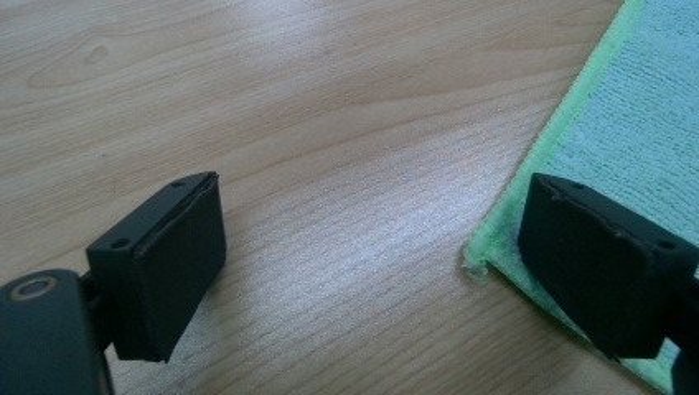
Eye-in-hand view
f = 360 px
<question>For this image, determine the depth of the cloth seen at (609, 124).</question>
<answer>111 mm</answer>
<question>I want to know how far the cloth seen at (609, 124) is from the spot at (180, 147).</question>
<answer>135 mm</answer>
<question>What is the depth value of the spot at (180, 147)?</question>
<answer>114 mm</answer>
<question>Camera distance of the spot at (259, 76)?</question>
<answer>126 mm</answer>
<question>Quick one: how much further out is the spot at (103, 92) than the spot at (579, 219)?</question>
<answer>49 mm</answer>
